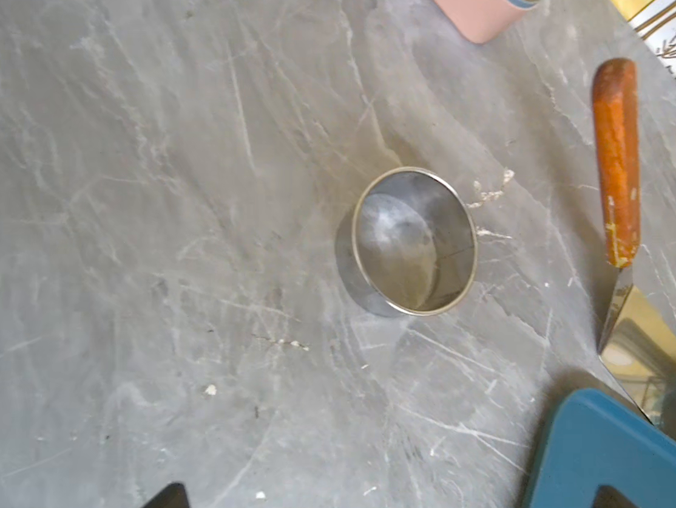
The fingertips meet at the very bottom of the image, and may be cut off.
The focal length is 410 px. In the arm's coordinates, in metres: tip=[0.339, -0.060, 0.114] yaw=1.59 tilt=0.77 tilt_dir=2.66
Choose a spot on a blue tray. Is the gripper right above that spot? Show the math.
Blue tray: pixel (604, 446)
Spot straight below the gripper: (285, 432)
Offset right in the picture ~ 0.215 m
Offset up in the picture ~ -0.022 m
Picture right, in the arm's axes = (cos(yaw), sin(yaw)) = (cos(1.59), sin(1.59)) = (-0.019, 1.000)
Picture up, in the arm's axes = (-sin(yaw), cos(yaw)) = (-1.000, -0.019)
Move = offset right * picture right + offset up * picture up = 0.215 * (-0.019, 1.000) + (-0.022) * (-1.000, -0.019) = (0.018, 0.215) m
Goal = tip + move = (0.339, -0.060) + (0.018, 0.215) = (0.357, 0.155) m
Distance to move = sqrt(0.018**2 + 0.215**2) = 0.216 m
Lined up (within 0.02 m)? 0.216 >= 0.02, so no
